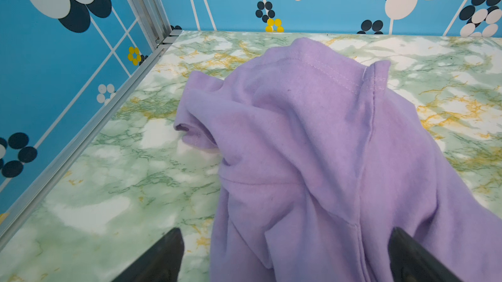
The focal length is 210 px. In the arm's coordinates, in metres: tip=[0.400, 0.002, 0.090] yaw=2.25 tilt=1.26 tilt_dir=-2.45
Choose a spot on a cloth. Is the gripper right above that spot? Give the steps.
Cloth: pixel (312, 138)
Where the gripper would land: (282, 269)
Offset right in the image ≈ 0.022 m
Offset up in the image ≈ 0.062 m
Image right, in the arm's axes = (cos(yaw), sin(yaw)) = (cos(2.25), sin(2.25)) = (-0.628, 0.778)
Image up, in the arm's axes = (-sin(yaw), cos(yaw)) = (-0.778, -0.628)
Move = offset right × image right + offset up × image up = 0.022 × (-0.628, 0.778) + 0.062 × (-0.778, -0.628) = (-0.062, -0.022) m
New position = tip + move = (0.400, 0.002) + (-0.062, -0.022) = (0.338, -0.020) m
Length of the move = √((-0.062)² + (-0.022)²) = 0.066 m
Lined up (within 0.02 m)? 0.066 ≥ 0.02, so no
